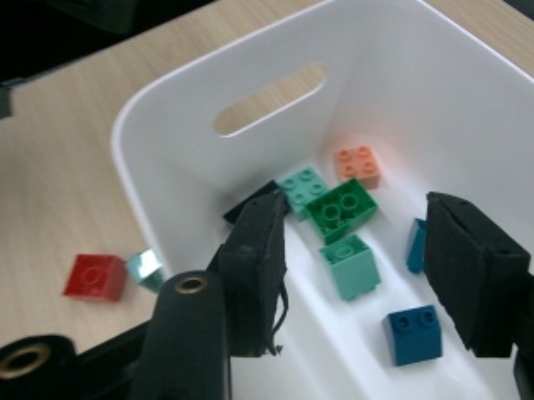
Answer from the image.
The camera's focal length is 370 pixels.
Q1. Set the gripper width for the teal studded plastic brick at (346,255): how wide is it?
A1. About 3.0 cm.

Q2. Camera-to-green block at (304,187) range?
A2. 29.0 cm.

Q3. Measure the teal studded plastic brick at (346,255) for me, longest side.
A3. My estimate is 4.2 cm.

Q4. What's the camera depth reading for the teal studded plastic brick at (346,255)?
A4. About 26.1 cm.

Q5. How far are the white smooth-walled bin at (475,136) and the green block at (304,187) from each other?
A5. About 13.0 cm apart.

